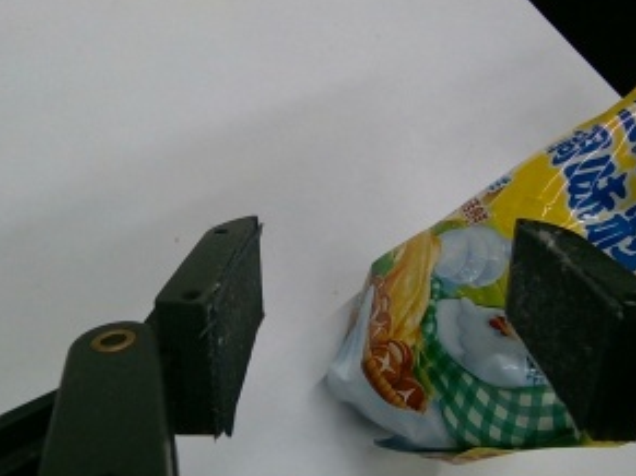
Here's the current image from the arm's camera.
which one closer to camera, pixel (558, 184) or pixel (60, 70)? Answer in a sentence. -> Between pixel (558, 184) and pixel (60, 70), the lens is nearest to pixel (558, 184).
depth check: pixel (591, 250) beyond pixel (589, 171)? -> nope
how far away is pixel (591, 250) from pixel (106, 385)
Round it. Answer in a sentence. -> As the crow flies, pixel (106, 385) to pixel (591, 250) is 9 centimetres.
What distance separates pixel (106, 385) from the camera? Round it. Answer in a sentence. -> In this image, the depth of pixel (106, 385) is roughly 6 centimetres.
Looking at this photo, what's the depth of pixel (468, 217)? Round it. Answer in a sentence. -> From the lens, pixel (468, 217) is about 18 centimetres away.
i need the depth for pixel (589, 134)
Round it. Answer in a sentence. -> In this image, the depth of pixel (589, 134) is roughly 17 centimetres.
